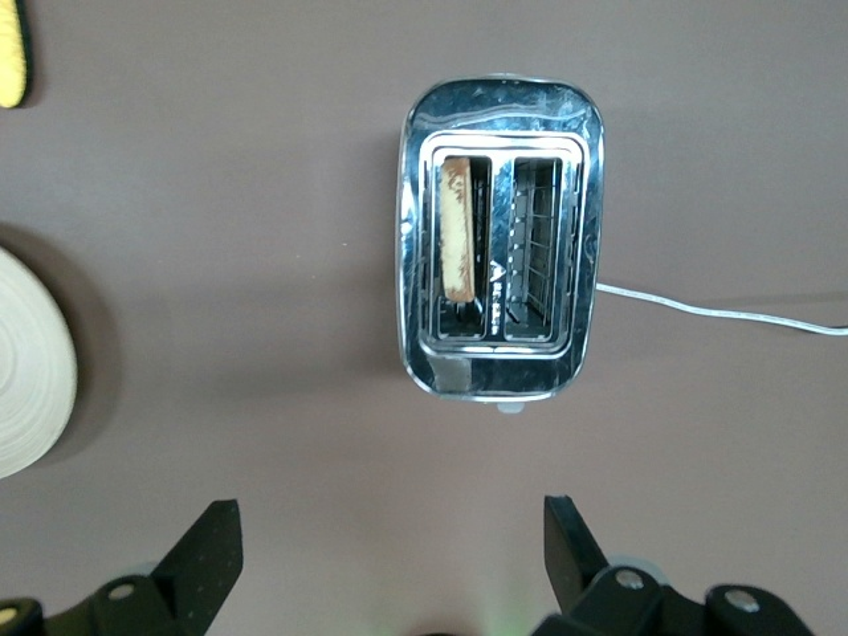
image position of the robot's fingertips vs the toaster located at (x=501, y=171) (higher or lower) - lower
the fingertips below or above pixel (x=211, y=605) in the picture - above
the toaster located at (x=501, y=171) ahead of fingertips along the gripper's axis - 23.4 cm
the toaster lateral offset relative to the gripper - 6.8 cm right
